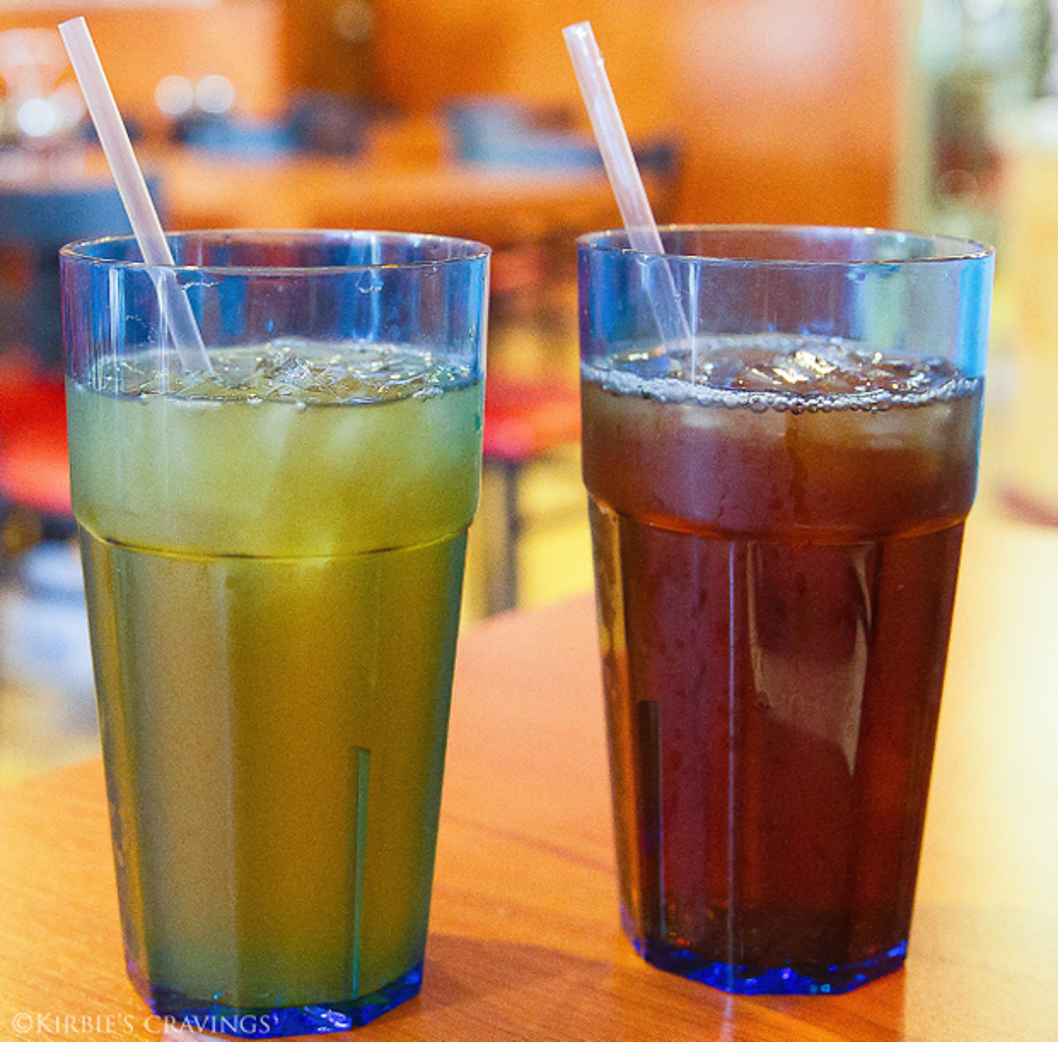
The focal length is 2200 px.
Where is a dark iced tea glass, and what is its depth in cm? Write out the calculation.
Pixel: (778, 580)
Opposite edges: (763, 989), (789, 232)
Apparent span = √((789 - 763)² + (989 - 232)²) = 757 px
Physical span ≈ 16.3 cm
Depth = focal length × physical span / apparent span = 2200 × 16.3 / 757 = 47.4 cm
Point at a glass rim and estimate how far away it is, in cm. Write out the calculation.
Pixel: (277, 236)
Opposite edges: (62, 253), (488, 249)
Apparent span = √((488 - 62)² + (253 - 249)²) = 426 px
Physical span ≈ 9.0 cm
Depth = focal length × physical span / apparent span = 2200 × 9.0 / 426 = 46.5 cm
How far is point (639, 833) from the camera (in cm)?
49.8
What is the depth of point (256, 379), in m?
0.450
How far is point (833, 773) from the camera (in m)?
0.478
